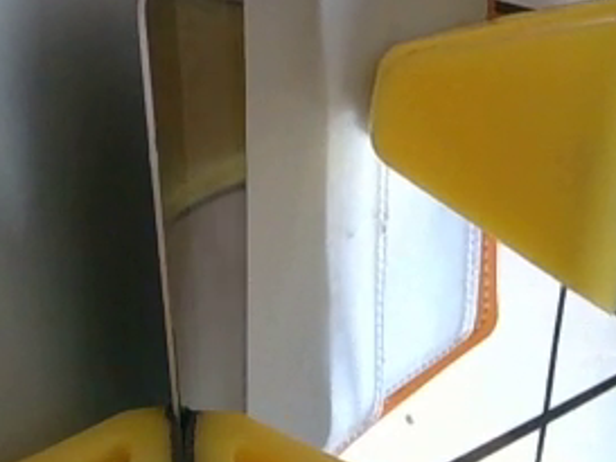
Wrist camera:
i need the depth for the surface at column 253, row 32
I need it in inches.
Its depth is about 4.2 in.
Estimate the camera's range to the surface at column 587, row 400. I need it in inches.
10.8 in from the camera.
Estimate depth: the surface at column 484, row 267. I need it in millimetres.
184 mm or so.
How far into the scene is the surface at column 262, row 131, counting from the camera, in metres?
About 0.112 m.
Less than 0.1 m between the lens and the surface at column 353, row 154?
No
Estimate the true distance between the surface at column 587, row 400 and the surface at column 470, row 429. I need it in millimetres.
approx 75 mm
